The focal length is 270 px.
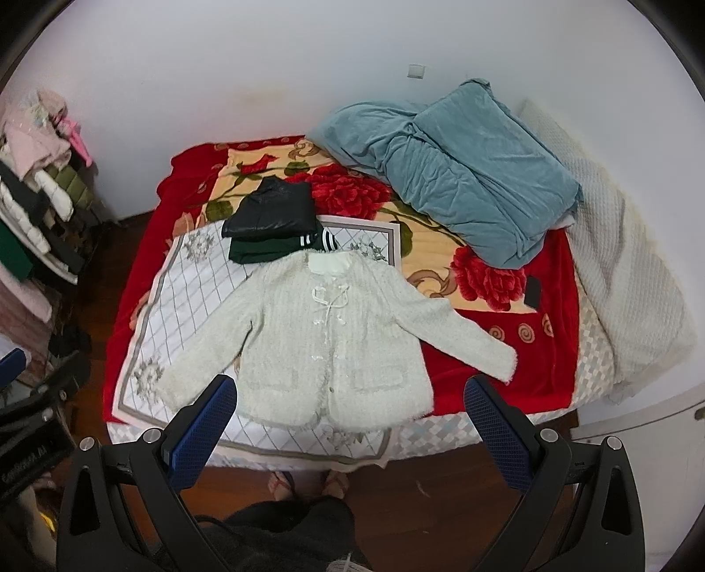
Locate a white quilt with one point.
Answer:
(617, 264)

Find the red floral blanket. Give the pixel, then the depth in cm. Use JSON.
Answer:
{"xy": [547, 374], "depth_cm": 58.6}

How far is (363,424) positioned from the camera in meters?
0.512

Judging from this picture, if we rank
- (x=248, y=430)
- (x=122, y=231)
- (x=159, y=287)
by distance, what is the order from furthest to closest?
(x=122, y=231), (x=159, y=287), (x=248, y=430)

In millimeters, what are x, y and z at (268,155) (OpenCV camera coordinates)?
(-351, -620, 1055)

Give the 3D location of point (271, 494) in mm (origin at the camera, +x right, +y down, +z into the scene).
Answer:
(-274, 719, 756)

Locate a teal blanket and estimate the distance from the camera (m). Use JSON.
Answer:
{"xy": [458, 163], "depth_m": 0.771}

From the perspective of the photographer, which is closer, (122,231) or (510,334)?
(510,334)

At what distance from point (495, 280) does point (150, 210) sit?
6.343 ft

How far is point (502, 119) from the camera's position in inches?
27.85

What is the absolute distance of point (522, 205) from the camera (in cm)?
69.8

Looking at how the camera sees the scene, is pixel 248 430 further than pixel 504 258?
No

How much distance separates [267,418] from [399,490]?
0.649 m

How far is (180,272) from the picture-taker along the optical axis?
2.412ft

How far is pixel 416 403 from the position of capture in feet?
1.754

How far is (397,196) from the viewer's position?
931 millimetres

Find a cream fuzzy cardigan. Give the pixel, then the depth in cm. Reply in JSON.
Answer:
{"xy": [335, 339], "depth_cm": 63.1}

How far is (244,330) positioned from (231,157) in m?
0.875

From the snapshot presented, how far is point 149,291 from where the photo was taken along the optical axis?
2.265 ft

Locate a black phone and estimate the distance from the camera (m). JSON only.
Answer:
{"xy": [532, 291], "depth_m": 0.747}

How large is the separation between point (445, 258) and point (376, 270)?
241 mm

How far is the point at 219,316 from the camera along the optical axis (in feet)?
2.153

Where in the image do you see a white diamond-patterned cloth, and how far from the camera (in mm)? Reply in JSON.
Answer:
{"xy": [194, 282], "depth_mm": 721}
